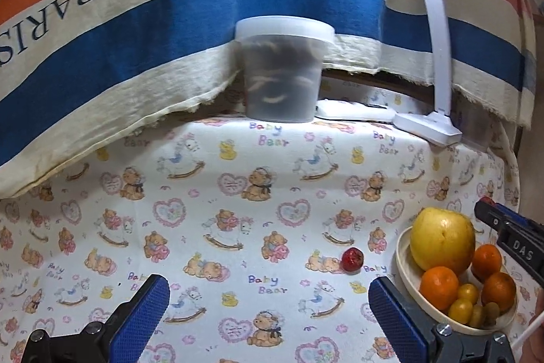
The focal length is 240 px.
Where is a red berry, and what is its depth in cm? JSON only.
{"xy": [353, 256], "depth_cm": 24.5}
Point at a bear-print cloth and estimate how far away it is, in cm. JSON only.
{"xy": [267, 352], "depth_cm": 16.5}
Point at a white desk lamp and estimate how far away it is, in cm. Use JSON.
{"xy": [435, 127], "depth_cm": 23.5}
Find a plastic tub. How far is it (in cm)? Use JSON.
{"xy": [284, 49], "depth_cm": 18.4}
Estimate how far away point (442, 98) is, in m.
0.261
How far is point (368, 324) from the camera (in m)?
0.188
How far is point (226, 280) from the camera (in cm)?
23.4
